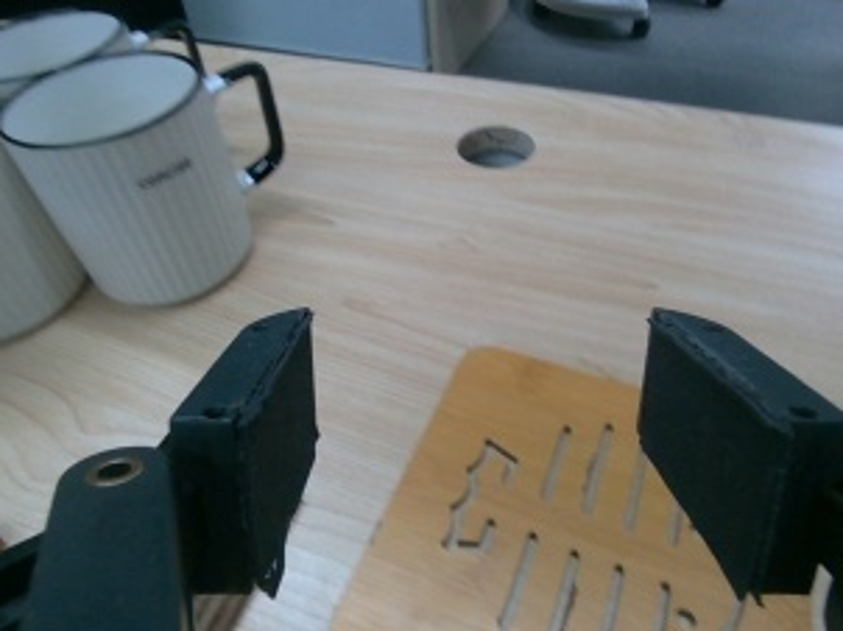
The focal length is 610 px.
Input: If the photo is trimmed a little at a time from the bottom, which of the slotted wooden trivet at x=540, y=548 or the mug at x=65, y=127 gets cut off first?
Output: the slotted wooden trivet
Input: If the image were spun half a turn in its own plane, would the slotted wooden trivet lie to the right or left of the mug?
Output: left
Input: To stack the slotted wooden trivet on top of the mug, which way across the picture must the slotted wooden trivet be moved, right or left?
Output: left
